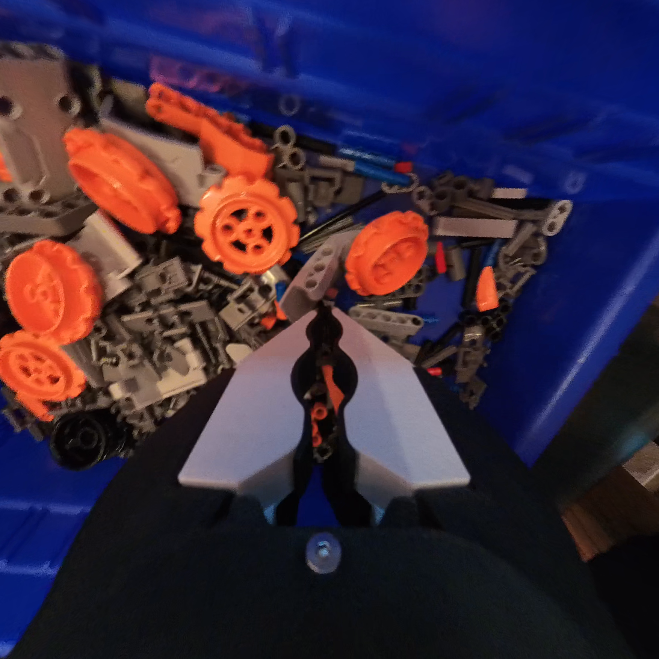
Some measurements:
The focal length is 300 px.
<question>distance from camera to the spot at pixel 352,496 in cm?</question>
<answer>18.1</answer>
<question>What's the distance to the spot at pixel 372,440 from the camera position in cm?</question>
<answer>7.1</answer>
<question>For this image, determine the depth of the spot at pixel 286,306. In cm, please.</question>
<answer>12.4</answer>
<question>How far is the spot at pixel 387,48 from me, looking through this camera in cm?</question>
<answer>6.4</answer>
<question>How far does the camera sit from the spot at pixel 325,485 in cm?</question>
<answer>18.7</answer>
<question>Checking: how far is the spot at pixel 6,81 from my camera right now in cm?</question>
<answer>8.7</answer>
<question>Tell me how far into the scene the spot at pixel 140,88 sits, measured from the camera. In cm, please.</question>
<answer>10.9</answer>
